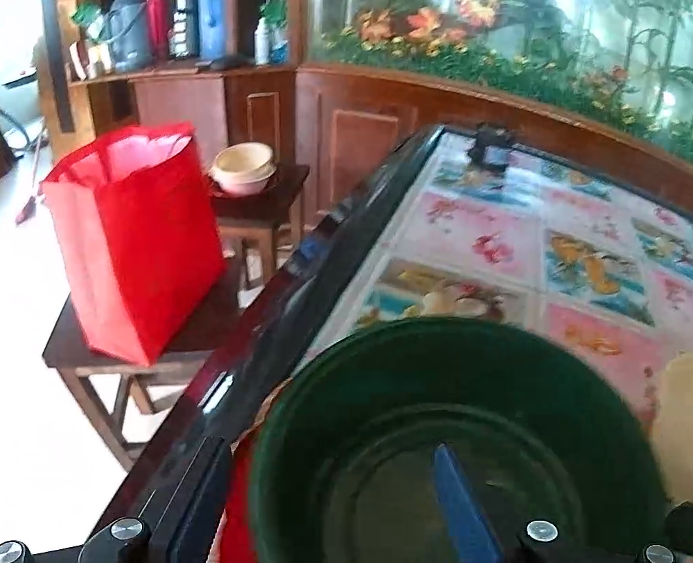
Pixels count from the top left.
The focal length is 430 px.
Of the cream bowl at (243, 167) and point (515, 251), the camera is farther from the cream bowl at (243, 167).
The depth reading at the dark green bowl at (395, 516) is 16.6cm.
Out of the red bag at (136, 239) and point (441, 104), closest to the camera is the red bag at (136, 239).
